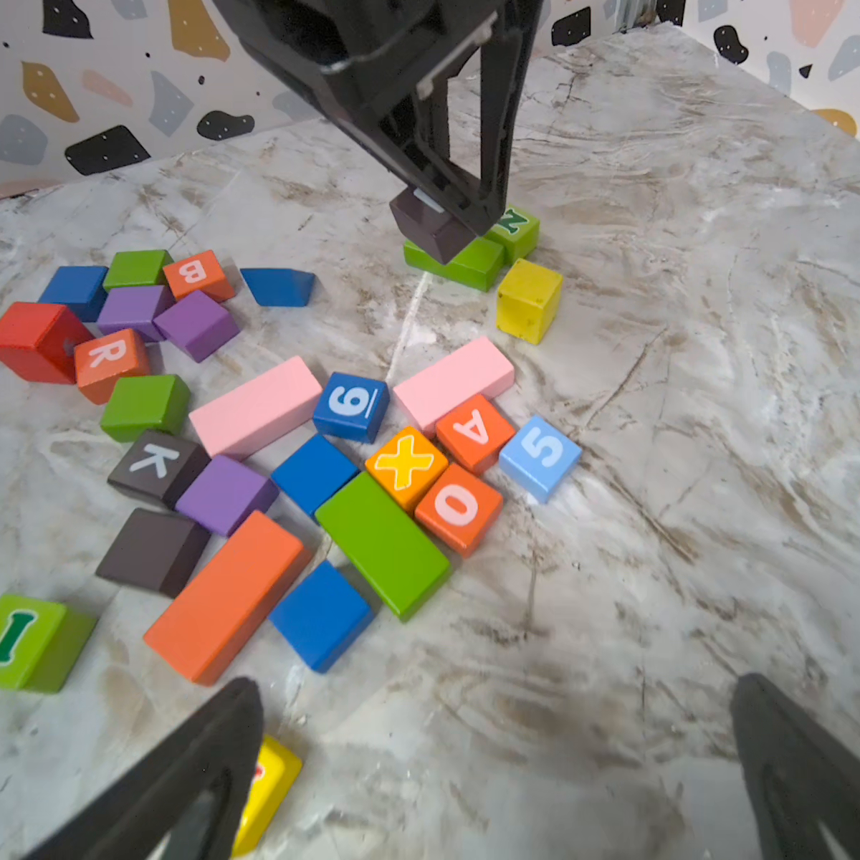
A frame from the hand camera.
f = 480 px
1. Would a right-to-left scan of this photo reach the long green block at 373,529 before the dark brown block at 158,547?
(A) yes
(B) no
A
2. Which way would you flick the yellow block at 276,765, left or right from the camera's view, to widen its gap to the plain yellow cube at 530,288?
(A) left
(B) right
A
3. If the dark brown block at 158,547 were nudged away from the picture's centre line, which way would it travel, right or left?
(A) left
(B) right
A
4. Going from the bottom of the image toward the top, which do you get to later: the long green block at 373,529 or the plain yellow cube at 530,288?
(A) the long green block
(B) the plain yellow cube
B
